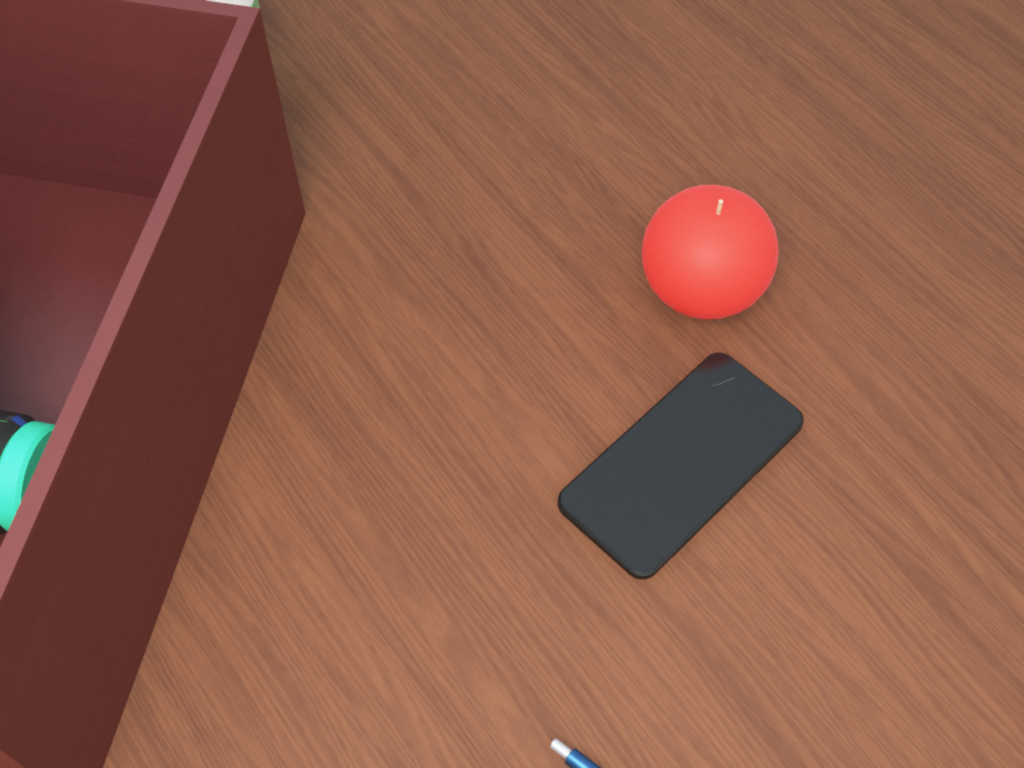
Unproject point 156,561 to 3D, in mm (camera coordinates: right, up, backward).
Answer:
(-183, -91, -642)

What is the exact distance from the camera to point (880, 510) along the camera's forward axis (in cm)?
69.0

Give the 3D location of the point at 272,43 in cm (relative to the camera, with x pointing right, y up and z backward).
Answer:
(-16.9, 24.0, -87.9)

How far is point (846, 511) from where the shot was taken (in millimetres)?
690

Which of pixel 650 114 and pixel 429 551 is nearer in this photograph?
pixel 429 551

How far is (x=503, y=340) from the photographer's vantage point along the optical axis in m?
0.749

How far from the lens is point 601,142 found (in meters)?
0.831

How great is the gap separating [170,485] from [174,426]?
0.032m

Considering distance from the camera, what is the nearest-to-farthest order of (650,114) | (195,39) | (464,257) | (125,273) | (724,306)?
(125,273)
(195,39)
(724,306)
(464,257)
(650,114)

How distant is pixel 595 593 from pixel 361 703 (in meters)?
0.135

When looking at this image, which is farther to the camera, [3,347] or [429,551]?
[3,347]

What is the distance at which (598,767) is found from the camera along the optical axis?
2.000ft

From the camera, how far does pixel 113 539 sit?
582 mm

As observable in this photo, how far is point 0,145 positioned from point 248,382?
231 millimetres

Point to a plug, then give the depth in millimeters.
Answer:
(572, 756), 611 millimeters

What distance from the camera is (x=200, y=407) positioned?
0.668 meters

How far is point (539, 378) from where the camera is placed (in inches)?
28.93

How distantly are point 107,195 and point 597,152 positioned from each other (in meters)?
0.320
